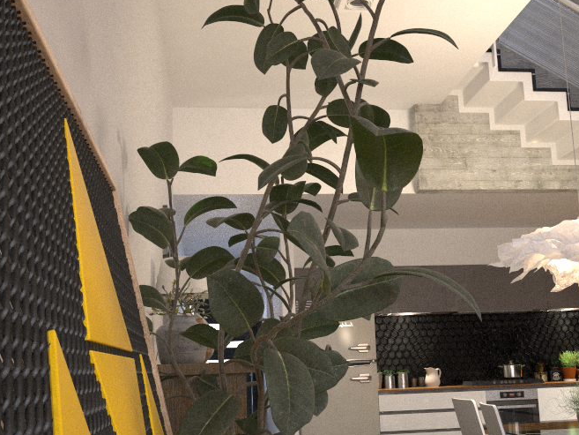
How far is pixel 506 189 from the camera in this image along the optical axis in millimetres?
7236

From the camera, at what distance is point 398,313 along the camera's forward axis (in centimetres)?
869

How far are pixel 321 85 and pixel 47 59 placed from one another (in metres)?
1.06

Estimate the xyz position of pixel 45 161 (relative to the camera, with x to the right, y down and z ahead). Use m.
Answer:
(-0.27, -0.06, 0.88)

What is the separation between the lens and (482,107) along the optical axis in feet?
24.1

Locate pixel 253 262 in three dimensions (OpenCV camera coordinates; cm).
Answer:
(-12, 15, 258)

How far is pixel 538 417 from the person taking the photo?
8.31m

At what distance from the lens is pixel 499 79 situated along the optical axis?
652 centimetres

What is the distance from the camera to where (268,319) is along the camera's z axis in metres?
1.85

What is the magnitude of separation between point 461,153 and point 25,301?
22.7 ft

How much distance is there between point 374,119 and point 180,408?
3.99 ft

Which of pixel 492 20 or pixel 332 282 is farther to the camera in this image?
pixel 492 20

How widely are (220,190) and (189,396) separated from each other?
15.6 feet

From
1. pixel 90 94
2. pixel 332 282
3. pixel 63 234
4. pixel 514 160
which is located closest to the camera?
pixel 63 234

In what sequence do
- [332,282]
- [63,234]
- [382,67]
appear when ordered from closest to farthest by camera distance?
1. [63,234]
2. [332,282]
3. [382,67]

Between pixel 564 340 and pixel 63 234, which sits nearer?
pixel 63 234

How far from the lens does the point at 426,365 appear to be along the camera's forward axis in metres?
8.90

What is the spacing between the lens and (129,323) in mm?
1496

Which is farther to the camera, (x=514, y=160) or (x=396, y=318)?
(x=396, y=318)

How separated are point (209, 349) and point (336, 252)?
167cm

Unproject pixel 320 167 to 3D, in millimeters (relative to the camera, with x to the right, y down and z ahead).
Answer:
(93, -150, 2329)

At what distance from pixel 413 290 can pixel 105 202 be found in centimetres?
737

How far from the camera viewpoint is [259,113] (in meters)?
7.32
